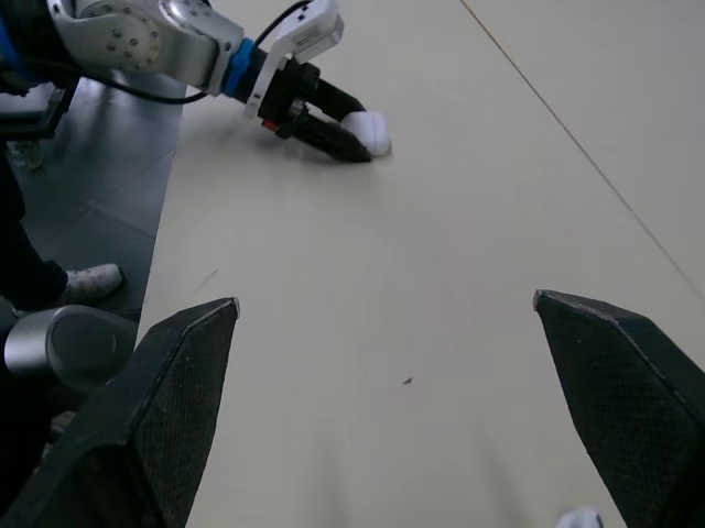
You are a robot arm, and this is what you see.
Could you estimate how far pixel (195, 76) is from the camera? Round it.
It's about 13in away.

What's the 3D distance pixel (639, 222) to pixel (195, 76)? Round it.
Close to 15in.

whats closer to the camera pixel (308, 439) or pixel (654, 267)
Pixel (308, 439) is closer to the camera.

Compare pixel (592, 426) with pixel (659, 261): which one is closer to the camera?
pixel (592, 426)

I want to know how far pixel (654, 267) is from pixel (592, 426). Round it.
Best guess: 12in.

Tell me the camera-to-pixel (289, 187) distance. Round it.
I'd estimate 14in.

